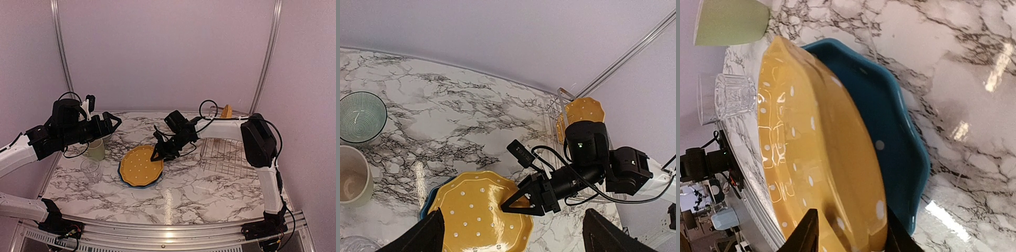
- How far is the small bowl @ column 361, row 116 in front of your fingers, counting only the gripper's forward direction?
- around 20.0cm
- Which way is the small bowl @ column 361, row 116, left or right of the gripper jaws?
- left
